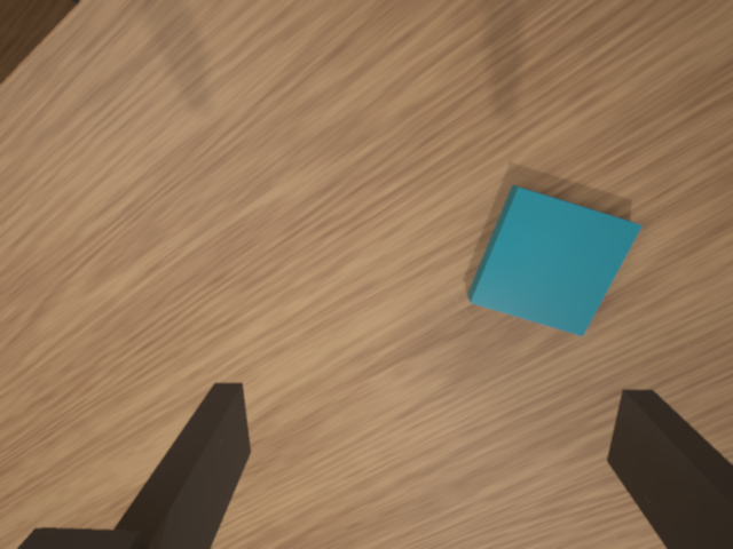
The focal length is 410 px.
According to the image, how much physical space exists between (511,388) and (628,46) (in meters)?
0.163

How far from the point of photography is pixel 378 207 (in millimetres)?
191

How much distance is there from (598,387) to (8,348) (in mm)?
325

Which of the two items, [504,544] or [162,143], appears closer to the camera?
[162,143]

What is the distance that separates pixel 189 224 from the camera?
0.657 ft

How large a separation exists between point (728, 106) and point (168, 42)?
0.234 m

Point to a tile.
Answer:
(551, 260)

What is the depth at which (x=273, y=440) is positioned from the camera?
9.46 inches

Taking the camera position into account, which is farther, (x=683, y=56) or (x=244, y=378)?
(x=244, y=378)

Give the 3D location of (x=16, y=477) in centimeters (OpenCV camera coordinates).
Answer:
(-22.7, 13.2, 26.5)

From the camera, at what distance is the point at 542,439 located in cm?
22.7

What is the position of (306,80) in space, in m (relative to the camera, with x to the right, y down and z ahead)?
(-0.026, -0.083, 0.175)

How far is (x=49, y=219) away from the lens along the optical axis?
0.204 meters

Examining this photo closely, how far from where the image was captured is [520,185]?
0.600 feet

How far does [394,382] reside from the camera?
0.221 meters

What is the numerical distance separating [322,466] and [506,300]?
0.147m

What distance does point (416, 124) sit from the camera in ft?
0.583

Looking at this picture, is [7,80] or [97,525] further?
[97,525]
